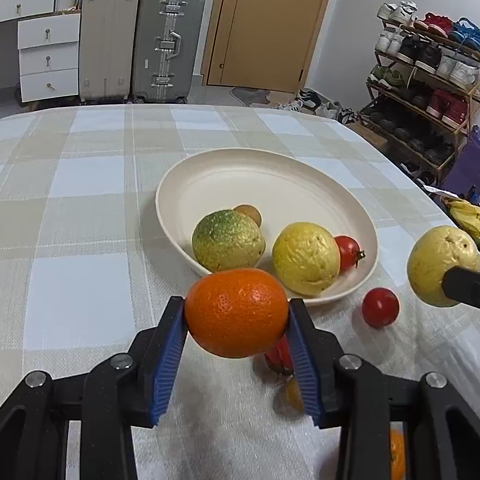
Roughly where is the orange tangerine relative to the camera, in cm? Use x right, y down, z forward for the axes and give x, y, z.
(0.1, 3.0, 9.9)

